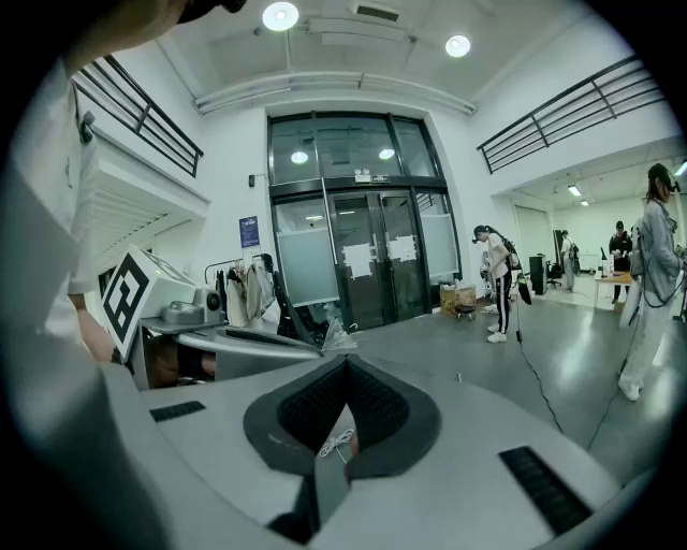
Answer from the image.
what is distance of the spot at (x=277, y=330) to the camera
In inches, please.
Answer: 75.0in
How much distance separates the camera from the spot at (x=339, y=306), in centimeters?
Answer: 274.8cm
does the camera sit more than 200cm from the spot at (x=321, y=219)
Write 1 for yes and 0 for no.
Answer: 1
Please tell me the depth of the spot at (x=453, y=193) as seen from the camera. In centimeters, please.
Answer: 282.8cm
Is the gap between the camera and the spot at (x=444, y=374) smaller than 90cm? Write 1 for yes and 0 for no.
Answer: 0
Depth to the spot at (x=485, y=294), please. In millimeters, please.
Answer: 2840mm
